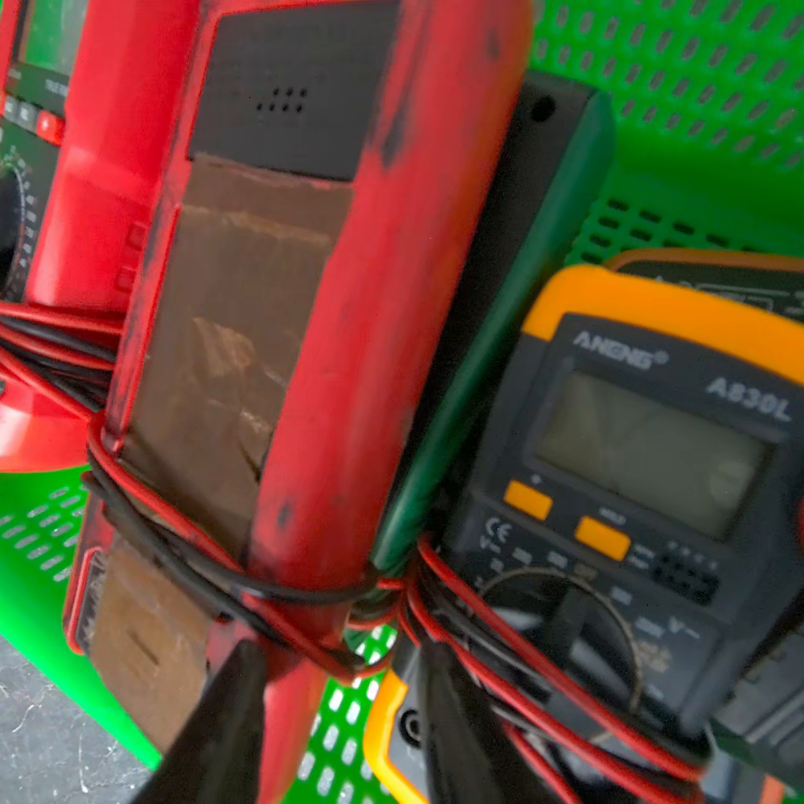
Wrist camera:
Operator: How far forward of the tool tip is the red-cased meter near column 319, row 313, along the tool axis?
Robot: About 2.3 cm.
Operator: On which side, left or right, of the fingers is the orange ANENG meter near column 705, row 417?
Robot: Right.
Operator: Exercise: find the lateral displacement from the fingertips to the red-cased meter near column 319, row 313.
Robot: Left 0.7 cm.
Operator: Which way, up or down in its own camera frame, should the end effector shift to point directly at the red-cased meter near column 319, row 313?
Robot: Up.
Operator: fingertips to the orange ANENG meter near column 705, row 417, forward component along the tool axis only?
Robot: About 2.1 cm.
Operator: How should the TCP move vertically in its camera image, up or down, to point straight at the orange ANENG meter near column 705, row 417?
Robot: Up.
